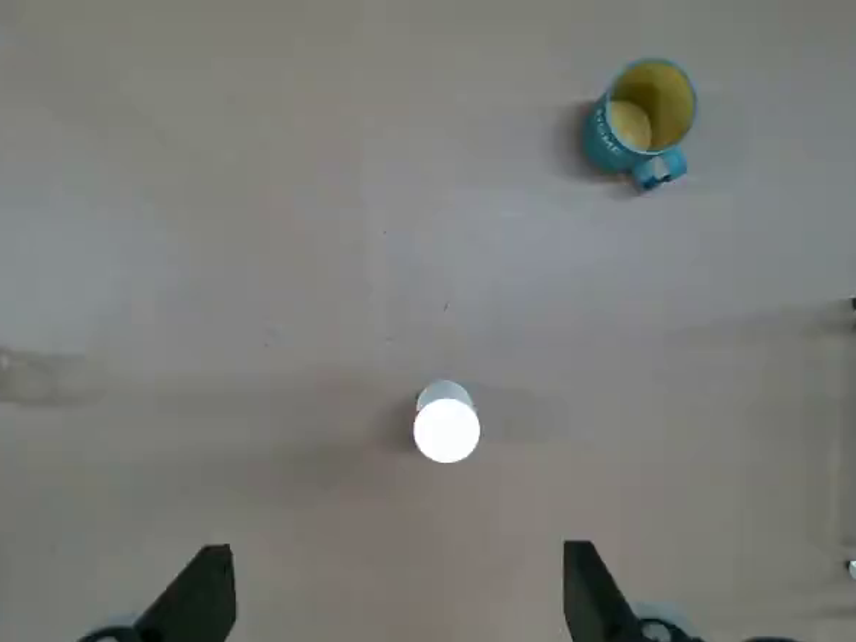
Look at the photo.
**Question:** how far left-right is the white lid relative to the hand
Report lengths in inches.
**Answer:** right by 0.7

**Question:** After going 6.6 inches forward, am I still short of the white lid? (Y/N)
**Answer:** Y

